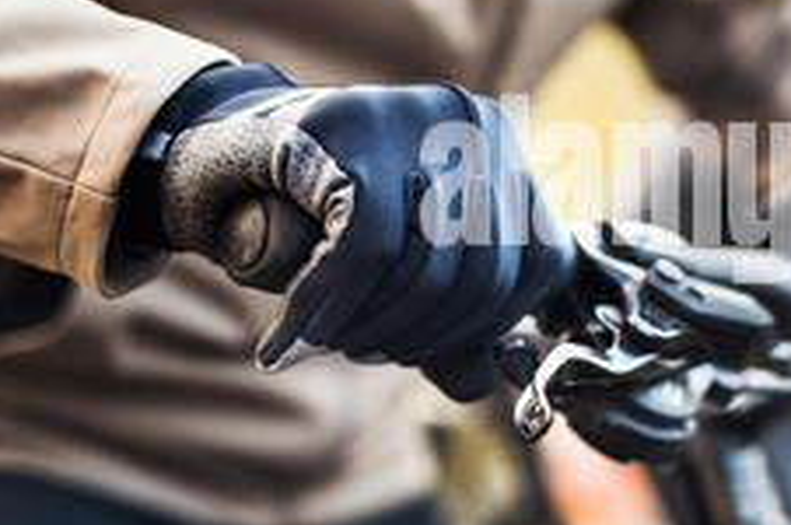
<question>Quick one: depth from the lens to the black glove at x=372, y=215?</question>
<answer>Depth: 86.8 cm.</answer>
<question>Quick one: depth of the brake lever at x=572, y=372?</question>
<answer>Depth: 94.8 cm.</answer>
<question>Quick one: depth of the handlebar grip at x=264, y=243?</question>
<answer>Depth: 88.9 cm.</answer>
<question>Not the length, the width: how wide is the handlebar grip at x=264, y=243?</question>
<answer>3.2 cm, roughly.</answer>
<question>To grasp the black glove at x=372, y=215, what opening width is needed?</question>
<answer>Looks like 10.6 cm.</answer>
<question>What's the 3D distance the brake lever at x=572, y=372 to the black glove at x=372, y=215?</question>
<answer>Best guess: 11.6 cm.</answer>
